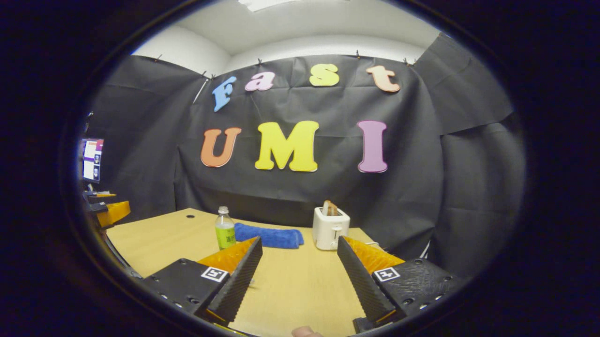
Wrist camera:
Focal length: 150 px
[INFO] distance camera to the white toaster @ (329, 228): 521 millimeters
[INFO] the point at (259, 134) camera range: 847 millimeters
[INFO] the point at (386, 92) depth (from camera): 688 millimeters
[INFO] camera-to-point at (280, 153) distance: 810 millimeters
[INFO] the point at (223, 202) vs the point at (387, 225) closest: the point at (387, 225)
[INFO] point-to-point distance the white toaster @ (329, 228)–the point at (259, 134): 689 millimeters
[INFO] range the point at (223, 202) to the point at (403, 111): 1228 millimeters
